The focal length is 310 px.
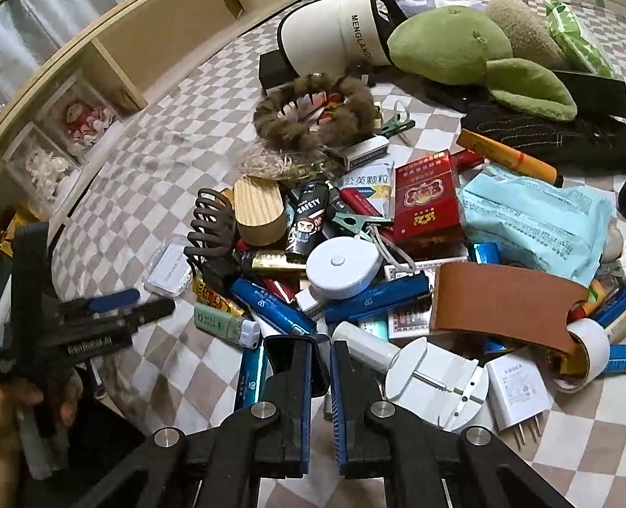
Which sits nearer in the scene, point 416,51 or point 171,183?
point 416,51

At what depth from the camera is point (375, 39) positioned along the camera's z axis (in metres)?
0.363

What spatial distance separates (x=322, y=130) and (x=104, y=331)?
0.251m

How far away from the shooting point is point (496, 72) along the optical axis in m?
0.265

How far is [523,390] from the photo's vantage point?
5.67 inches

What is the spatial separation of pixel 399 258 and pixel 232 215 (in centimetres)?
16.5

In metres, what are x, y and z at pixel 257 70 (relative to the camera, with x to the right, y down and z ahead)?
(-0.119, -0.392, 0.573)

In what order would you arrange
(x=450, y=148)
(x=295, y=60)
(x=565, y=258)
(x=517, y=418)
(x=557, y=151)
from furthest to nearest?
(x=295, y=60), (x=450, y=148), (x=557, y=151), (x=565, y=258), (x=517, y=418)

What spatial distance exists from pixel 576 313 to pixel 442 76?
0.304 m

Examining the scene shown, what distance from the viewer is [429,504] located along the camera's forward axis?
0.041 metres

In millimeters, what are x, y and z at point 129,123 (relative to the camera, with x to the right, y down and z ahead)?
(-452, -327, 621)

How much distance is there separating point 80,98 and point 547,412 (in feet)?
3.304

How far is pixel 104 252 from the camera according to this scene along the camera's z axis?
1.286ft

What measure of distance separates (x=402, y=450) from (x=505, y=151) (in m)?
0.262

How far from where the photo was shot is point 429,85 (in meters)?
0.361

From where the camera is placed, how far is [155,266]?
339 mm

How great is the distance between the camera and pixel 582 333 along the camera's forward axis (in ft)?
0.422

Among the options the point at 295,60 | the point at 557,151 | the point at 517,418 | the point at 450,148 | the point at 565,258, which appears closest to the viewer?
the point at 517,418

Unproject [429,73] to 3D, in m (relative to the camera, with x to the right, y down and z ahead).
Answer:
(0.145, -0.231, 0.327)

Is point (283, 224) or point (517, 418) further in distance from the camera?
point (283, 224)

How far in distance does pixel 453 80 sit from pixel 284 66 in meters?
0.282

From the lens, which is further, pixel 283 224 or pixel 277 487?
pixel 283 224

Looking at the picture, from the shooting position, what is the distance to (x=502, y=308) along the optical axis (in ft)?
0.531
